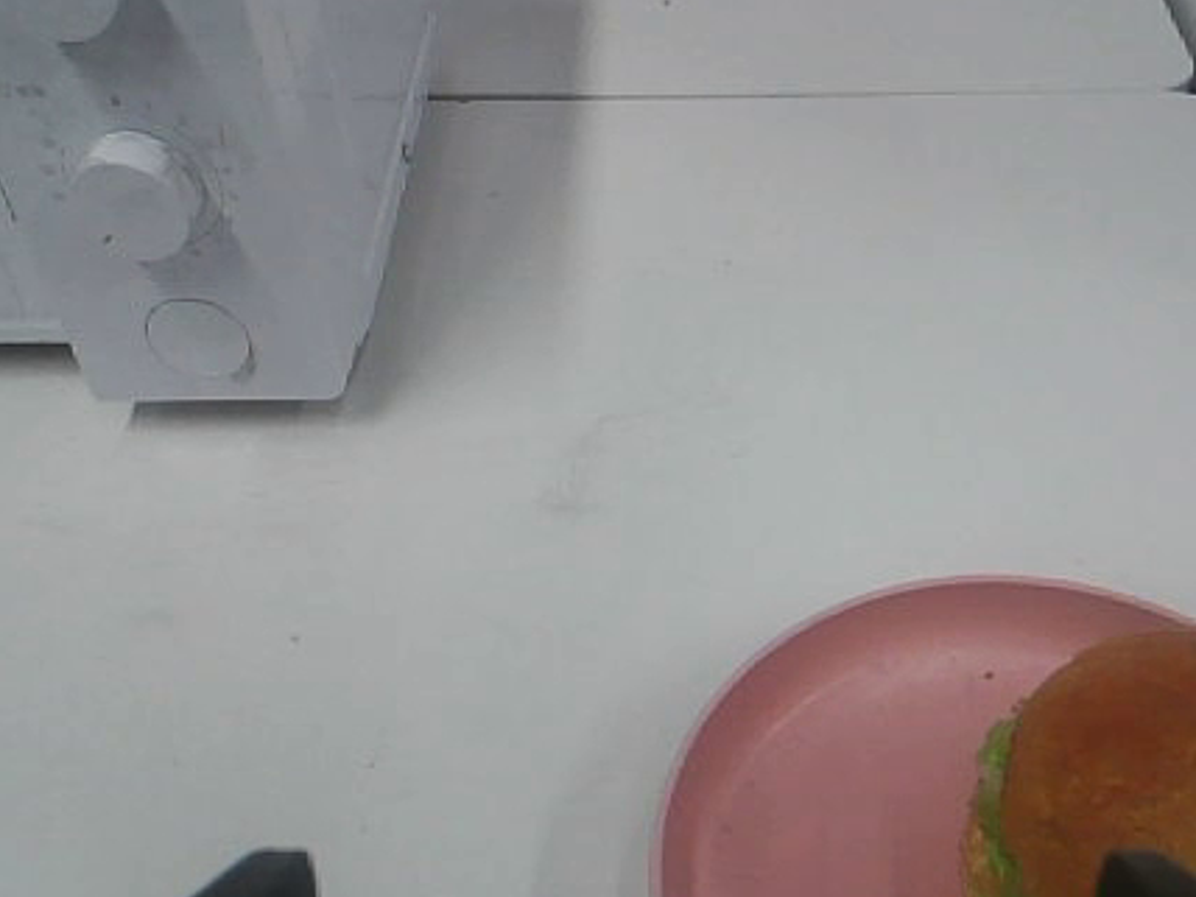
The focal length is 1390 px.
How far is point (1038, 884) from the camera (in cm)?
32.0
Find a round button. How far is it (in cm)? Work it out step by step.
Position in the image: (197, 336)
Opposite edges: (149, 339), (250, 339)
Apparent size = 250 − 149 = 101 px
Physical size ≈ 3.5 cm
Distance from the camera = focal length × physical size ÷ apparent size = 1390 × 3.5 ÷ 101 = 48.2 cm
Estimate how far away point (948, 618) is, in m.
0.439
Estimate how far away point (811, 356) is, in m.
0.564
